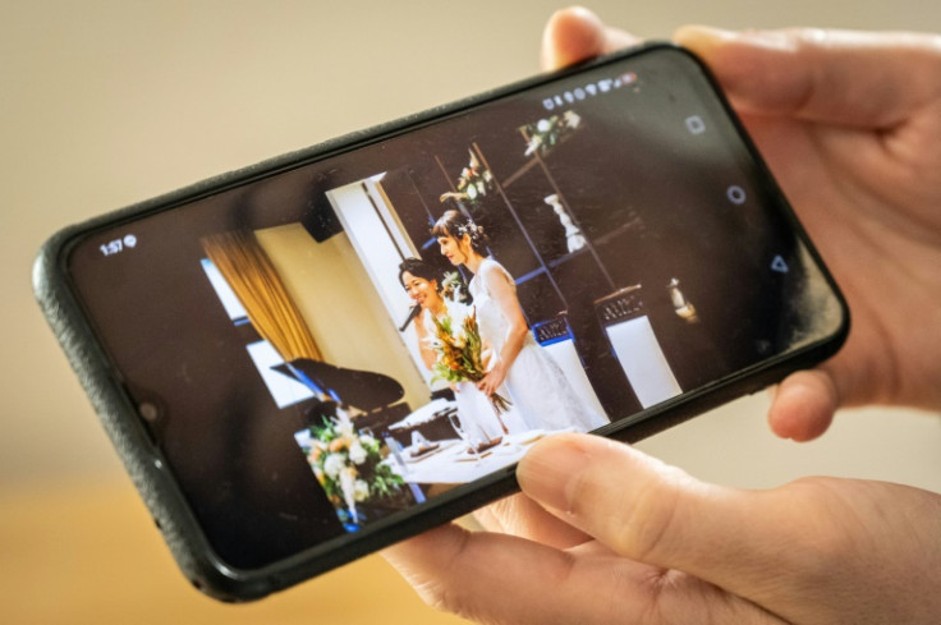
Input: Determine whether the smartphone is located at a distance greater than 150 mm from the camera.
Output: yes
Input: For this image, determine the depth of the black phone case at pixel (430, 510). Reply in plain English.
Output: Depth: 277 mm.
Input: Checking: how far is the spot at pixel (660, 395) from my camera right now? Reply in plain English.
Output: 300 mm.
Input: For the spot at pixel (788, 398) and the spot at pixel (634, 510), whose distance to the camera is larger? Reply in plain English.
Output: Probably the spot at pixel (788, 398).
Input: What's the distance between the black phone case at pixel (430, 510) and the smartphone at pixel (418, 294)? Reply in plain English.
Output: Close to 46 mm.
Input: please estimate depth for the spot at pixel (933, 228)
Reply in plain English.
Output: Roughly 369 mm.
